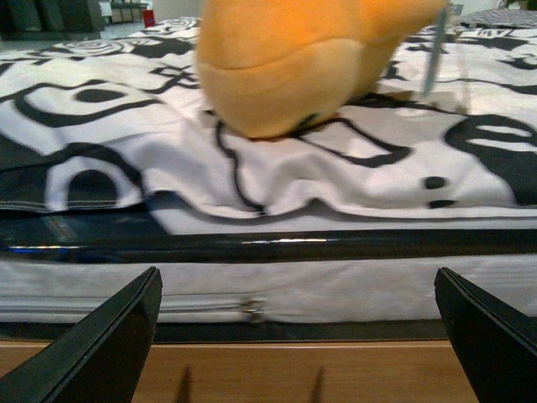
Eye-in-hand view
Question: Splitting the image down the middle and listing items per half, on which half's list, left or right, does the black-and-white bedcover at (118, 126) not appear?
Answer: right

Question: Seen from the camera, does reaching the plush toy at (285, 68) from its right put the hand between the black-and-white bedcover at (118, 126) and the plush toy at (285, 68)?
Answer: no

